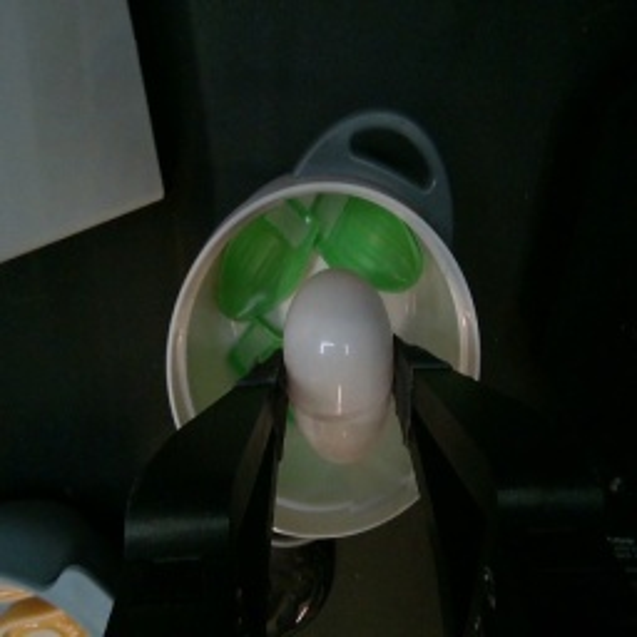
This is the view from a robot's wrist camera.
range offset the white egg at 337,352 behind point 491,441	4 centimeters
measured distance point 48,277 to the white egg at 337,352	14 centimeters
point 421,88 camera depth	15 centimeters
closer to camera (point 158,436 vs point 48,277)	point 48,277
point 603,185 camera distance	17 centimeters
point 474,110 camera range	15 centimeters
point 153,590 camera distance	7 centimeters
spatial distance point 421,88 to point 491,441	11 centimeters
